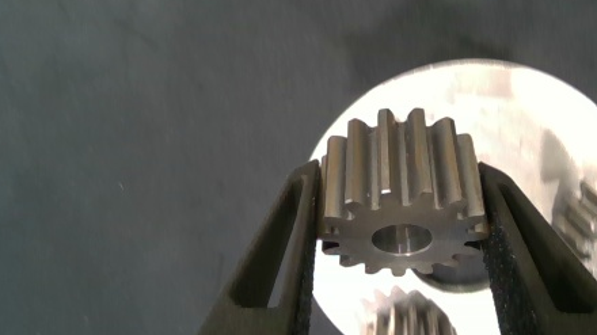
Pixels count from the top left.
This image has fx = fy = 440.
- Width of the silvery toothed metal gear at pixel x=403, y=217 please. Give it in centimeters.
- 3.8 cm
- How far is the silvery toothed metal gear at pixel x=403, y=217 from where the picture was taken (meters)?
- 0.104 m
